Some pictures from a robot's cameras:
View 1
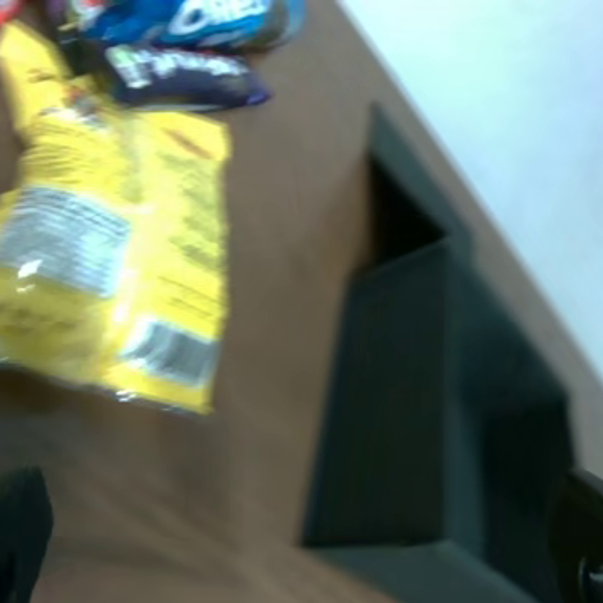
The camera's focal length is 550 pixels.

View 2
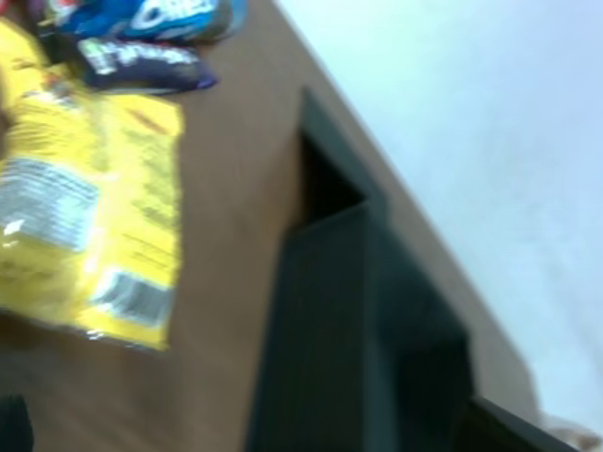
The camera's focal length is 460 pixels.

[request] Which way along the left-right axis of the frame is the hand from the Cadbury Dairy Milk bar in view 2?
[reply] right
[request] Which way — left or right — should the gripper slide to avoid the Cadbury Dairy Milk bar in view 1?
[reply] right
